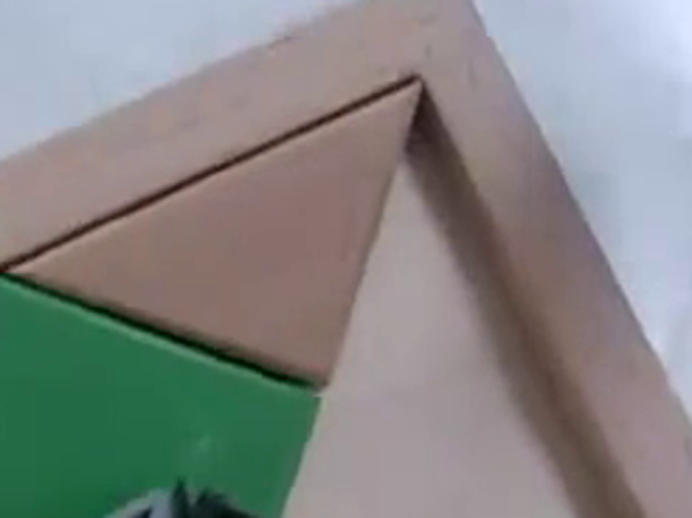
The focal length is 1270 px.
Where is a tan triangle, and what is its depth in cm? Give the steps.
Position in the image: (246, 263)
Opposite edges: (214, 176), (306, 378)
Apparent size = √((306 − 214)² + (378 − 176)²) = 222 px
Actual size ≈ 2.4 cm
Depth = focal length × actual size ÷ apparent size = 1270 × 2.4 ÷ 222 = 13.7 cm
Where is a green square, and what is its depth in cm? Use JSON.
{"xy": [71, 412], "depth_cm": 13.0}
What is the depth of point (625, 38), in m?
0.153
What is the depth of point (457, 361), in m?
0.143
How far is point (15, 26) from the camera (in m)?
0.147
